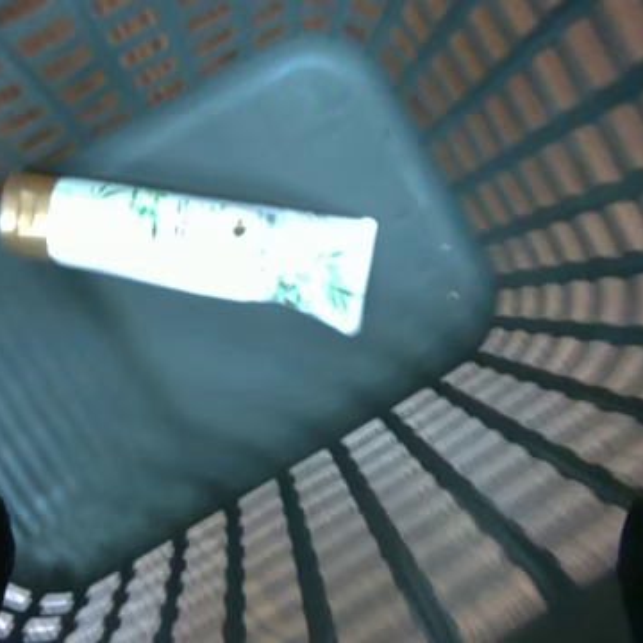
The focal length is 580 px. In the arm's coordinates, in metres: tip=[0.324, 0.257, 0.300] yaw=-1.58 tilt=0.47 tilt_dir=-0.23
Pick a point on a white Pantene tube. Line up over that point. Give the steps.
White Pantene tube: pixel (234, 250)
Where the gripper would land: (257, 378)
Error right in the image ≈ -0.015 m
Error up in the image ≈ 0.075 m
Image right, in the arm's axes = (cos(yaw), sin(yaw)) = (cos(-1.58), sin(-1.58)) = (-0.009, -1.000)
Image up, in the arm's axes = (-sin(yaw), cos(yaw)) = (1.000, -0.009)
Move = error right × image right + error up × image up = -0.015 × (-0.009, -1.000) + 0.075 × (1.000, -0.009) = (0.075, 0.014) m
Goal = tip + move = (0.324, 0.257) + (0.075, 0.014) = (0.399, 0.271) m
Length of the move = √(0.075² + 0.014²) = 0.076 m
Lined up before the move (within 0.02 m)? 0.076 ≥ 0.02, so no
